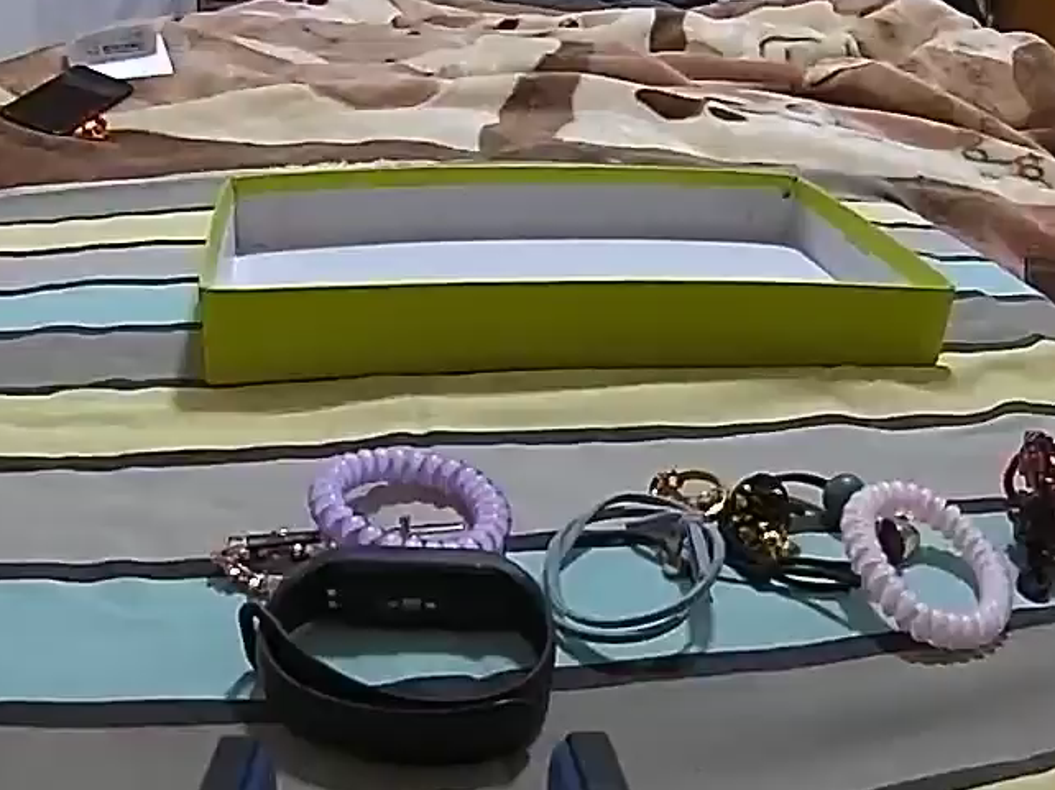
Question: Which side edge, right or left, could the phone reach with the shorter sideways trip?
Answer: Left.

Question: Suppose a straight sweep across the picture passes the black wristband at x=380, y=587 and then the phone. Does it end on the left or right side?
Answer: Left.

